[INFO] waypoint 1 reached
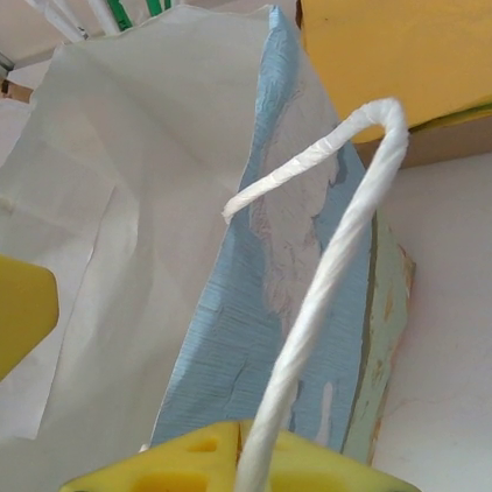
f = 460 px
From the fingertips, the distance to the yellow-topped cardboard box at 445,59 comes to 35.3 cm.
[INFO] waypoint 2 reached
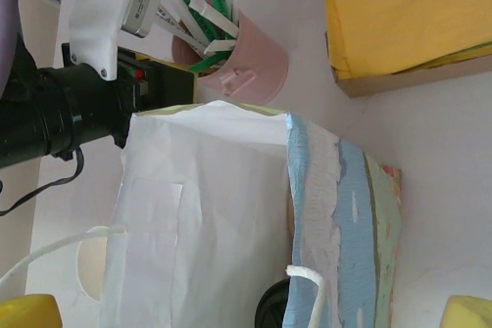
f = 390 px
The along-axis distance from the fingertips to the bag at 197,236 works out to 18.0 cm.
